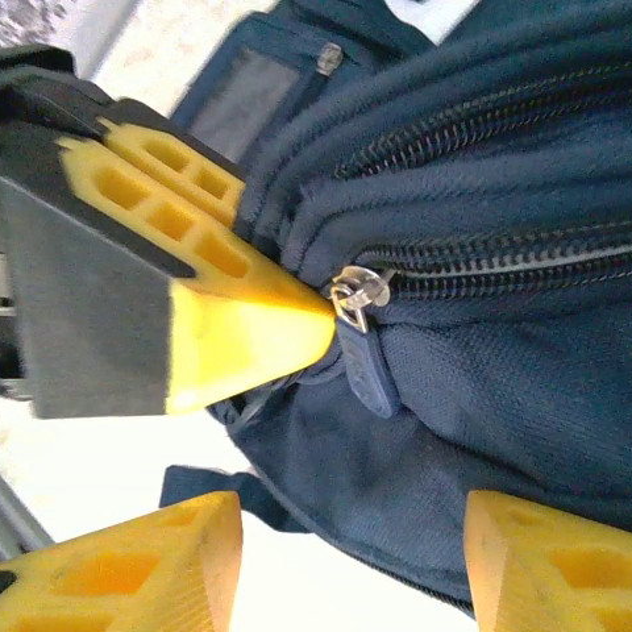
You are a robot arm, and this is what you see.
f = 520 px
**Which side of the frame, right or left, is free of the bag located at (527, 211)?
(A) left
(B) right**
(A)

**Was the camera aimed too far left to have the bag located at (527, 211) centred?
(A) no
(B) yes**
(B)

